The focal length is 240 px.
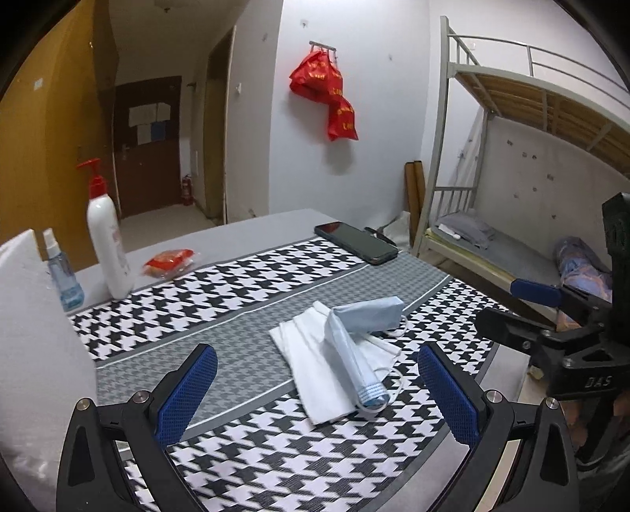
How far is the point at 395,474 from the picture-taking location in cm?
12.8

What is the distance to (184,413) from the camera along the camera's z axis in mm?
72

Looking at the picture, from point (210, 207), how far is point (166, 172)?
1.266m

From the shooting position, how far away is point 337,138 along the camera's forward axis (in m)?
1.328

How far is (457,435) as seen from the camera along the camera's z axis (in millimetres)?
64

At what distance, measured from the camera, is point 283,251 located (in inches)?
16.28

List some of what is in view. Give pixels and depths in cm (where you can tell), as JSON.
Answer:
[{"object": "white face mask", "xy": [346, 351], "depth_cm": 18.5}, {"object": "white foam block", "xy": [28, 315]}, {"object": "blue spray bottle", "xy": [63, 276]}, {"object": "white pump bottle", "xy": [106, 240]}, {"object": "black phone", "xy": [356, 242], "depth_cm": 43.6}, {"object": "bunk bed", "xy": [518, 255], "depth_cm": 121.3}]

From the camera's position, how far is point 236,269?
1.181 ft

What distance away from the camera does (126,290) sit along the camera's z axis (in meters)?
0.271

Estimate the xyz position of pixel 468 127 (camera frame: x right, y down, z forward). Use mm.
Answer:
(1350, -1312, 1550)

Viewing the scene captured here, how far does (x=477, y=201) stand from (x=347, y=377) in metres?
2.205

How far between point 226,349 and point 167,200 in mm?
3791

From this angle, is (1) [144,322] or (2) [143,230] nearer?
(1) [144,322]

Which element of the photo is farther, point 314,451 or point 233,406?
point 233,406

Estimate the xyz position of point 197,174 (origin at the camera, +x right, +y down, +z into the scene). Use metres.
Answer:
(-1.586, -1.318, 2.740)

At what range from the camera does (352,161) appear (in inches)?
62.60

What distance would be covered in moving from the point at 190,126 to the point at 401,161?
9.419 feet

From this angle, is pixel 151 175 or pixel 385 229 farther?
pixel 151 175
